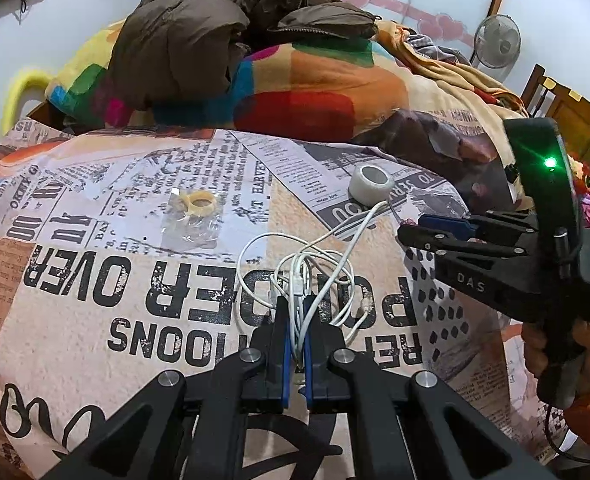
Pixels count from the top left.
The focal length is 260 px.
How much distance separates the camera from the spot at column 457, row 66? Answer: Around 49.6 cm
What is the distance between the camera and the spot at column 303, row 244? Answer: Around 20.1 cm
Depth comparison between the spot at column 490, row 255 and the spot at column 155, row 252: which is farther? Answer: The spot at column 155, row 252
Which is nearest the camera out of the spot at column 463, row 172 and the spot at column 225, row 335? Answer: The spot at column 225, row 335
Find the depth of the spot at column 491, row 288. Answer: Around 10.9 cm
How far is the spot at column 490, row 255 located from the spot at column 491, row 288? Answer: Around 3.4 cm
